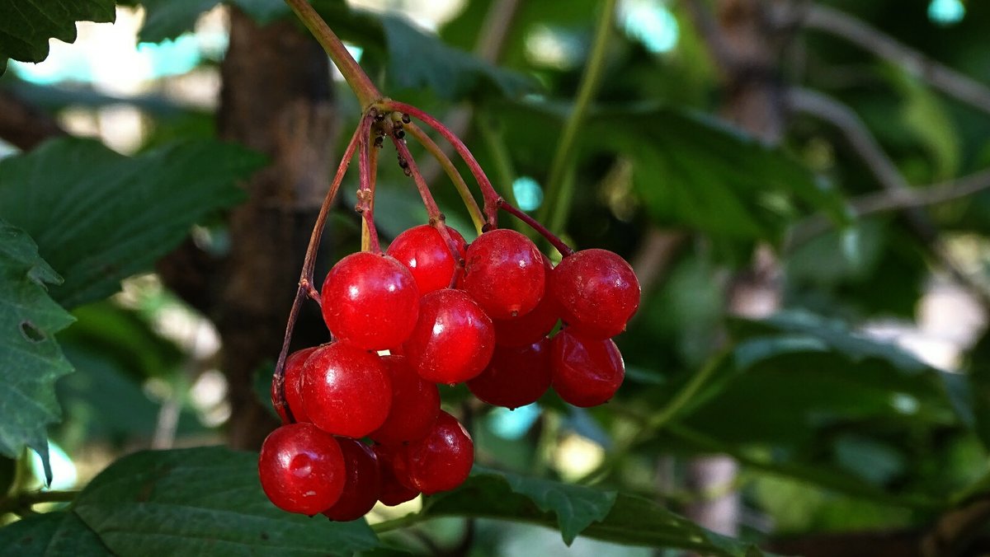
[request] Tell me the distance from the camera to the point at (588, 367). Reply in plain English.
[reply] About 138 mm from the camera.
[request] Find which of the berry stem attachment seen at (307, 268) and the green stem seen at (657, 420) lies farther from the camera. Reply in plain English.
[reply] the green stem
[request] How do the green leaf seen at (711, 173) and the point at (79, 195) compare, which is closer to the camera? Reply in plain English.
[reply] The point at (79, 195) is closer to the camera.
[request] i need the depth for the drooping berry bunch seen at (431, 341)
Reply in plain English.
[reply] It's 129 mm away.
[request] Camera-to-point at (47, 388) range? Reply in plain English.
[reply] I'd say 125 mm.
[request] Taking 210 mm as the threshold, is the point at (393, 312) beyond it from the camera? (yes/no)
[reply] no
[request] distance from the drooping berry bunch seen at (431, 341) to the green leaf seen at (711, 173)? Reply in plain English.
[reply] Approximately 142 mm.
